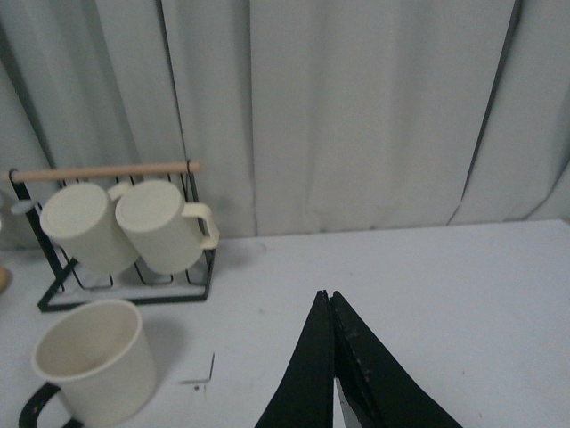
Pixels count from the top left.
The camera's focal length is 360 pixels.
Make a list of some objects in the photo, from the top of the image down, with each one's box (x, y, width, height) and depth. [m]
grey curtain: [0, 0, 570, 237]; 0.469 m
black metal rack: [8, 160, 208, 152]; 0.505 m
white mug: [116, 180, 103, 95]; 0.394 m
white mug: [40, 182, 99, 93]; 0.385 m
white mug: [19, 300, 138, 128]; 0.381 m

